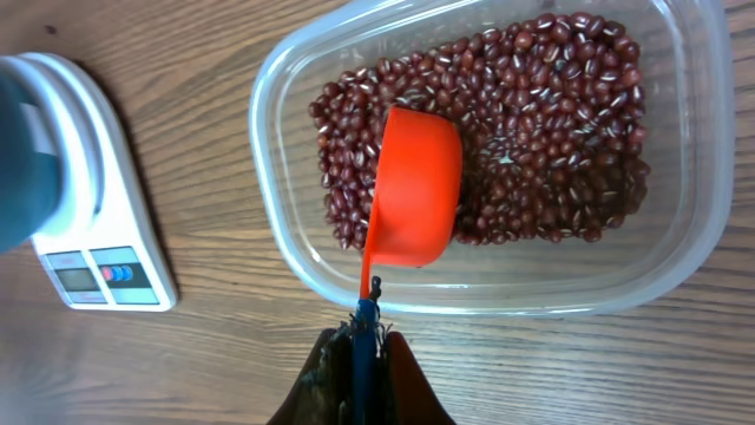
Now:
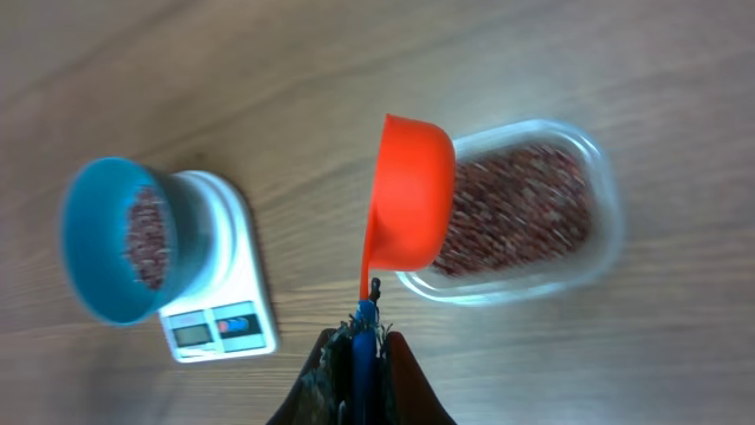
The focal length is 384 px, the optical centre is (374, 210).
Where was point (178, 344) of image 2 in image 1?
[65, 287]
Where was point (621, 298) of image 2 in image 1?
[662, 302]
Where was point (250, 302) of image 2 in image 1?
[131, 248]
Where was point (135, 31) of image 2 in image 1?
out of view
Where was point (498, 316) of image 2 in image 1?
[461, 304]
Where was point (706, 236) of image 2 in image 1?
out of view
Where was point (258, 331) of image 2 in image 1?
[147, 284]
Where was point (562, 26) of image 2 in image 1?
out of view
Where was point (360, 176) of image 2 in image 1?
hidden
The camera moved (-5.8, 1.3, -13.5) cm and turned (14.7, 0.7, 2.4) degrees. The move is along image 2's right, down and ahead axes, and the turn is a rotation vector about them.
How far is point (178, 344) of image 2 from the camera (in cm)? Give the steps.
In image 1: (65, 287)
Lens distortion: small
Without the rotation = (65, 287) rotated by (-14.7, -0.7, -2.4) degrees = (33, 414)
Disparity in x = 33 - 178 = -145 px
Pixels from centre = 33 - 374 = -341 px
Depth = (focal length · move right - pixels from centre · move ahead) / disparity = (384 · (-5.8) - (-341) · (-13.5)) / (-145) = (-2227.2 - 4603.5) / (-145) = -6830.7 / (-145) = 47.1 cm
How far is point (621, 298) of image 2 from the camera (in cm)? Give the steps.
In image 1: (662, 302)
Lens distortion: small
Without the rotation = (662, 302) rotated by (-14.7, -0.7, -2.4) degrees = (688, 400)
Disparity in y = 400 - 298 = 102 px
Pixels from centre = 400 - 210 = 190 px
Depth = (focal length · move down - pixels from centre · move ahead) / disparity = (384 · 1.3 - 190 · (-13.5)) / 102 = (499.2 - (-2565)) / 102 = 3064.2 / 102 = 30.0 cm
